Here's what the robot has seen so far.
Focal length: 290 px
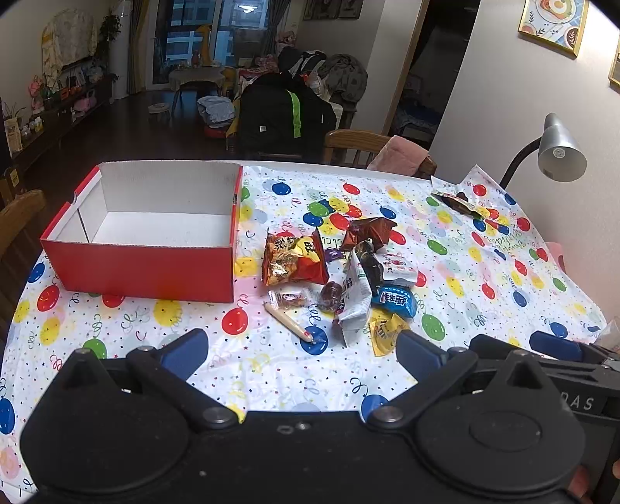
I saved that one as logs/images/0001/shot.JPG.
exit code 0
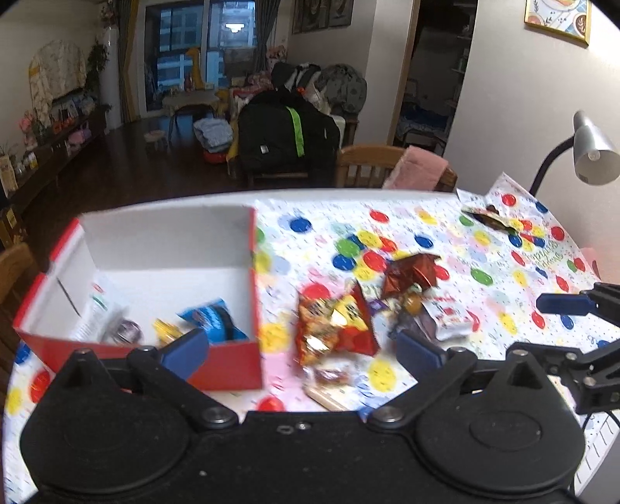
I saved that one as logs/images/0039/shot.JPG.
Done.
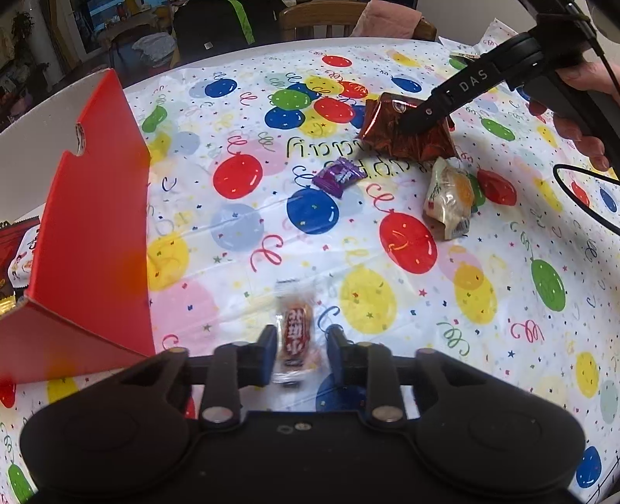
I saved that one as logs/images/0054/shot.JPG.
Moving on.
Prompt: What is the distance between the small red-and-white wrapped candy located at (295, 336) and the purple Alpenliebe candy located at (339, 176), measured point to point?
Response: 0.4 ft.

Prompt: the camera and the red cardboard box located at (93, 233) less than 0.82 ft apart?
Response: Yes.

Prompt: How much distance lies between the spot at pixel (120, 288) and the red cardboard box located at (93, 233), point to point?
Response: 0.1 ft.

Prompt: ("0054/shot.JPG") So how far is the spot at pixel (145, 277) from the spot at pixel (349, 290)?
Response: 0.5 ft.

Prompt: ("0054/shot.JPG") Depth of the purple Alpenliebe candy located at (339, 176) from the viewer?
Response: 0.7 ft.

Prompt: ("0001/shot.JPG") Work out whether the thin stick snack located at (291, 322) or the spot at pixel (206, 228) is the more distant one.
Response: The spot at pixel (206, 228).

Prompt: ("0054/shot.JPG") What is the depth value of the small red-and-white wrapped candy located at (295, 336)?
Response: 0.5 ft.

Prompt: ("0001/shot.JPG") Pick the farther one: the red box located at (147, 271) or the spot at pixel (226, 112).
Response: The spot at pixel (226, 112).

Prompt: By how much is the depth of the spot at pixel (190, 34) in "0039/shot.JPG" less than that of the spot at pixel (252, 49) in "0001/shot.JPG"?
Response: 1.6 ft.

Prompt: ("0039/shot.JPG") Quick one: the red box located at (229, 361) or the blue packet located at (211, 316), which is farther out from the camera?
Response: The blue packet.

